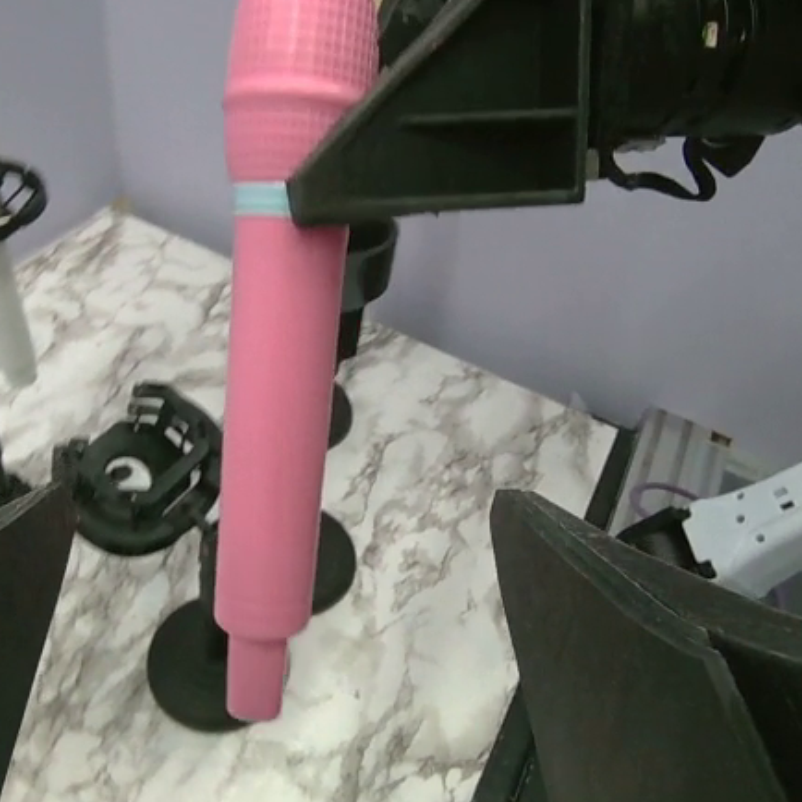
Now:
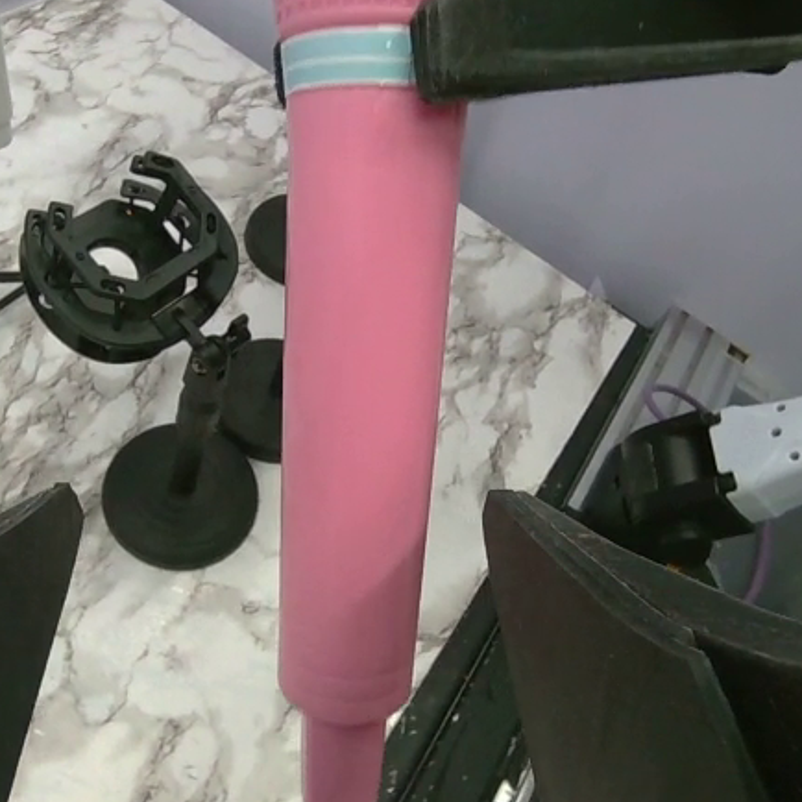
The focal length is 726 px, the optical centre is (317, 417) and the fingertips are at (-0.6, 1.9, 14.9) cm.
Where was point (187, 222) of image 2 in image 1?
[185, 428]
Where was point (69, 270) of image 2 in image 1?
[91, 489]
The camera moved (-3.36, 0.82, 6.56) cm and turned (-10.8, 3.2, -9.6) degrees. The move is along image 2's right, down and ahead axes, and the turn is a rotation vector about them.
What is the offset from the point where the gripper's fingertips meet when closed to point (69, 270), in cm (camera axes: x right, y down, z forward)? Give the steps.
In image 1: (91, 489)
Lens distortion: small
With the camera's turn undone = (91, 489) rotated by (10.8, -3.2, 9.6) degrees = (47, 309)
Shift in y = 309 - 270 = 39 px
Pixels from centre = 309 - 417 = -108 px
Depth = (focal length · move down - pixels from centre · move ahead) / shift = (726 · 0.82 - (-108) · 6.56) / 39 = (595.32 - (-708.48)) / 39 = 1303.8 / 39 = 33.4 cm
Right of the camera = (x - centre x) · depth / focal length = (69 - 317) · 33.4 / 726 = -11.4 cm
Down from the camera = (y - centre y) · depth / focal length = (270 - 417) · 33.4 / 726 = -6.8 cm
From the fingertips = (right, down, depth) - fingertips = (-11.4, -6.8, 33.4) - (-0.6, 1.9, 14.9) = (-10.8, -8.7, 18.5) cm
If I closed now, would that point be between the fingertips? no
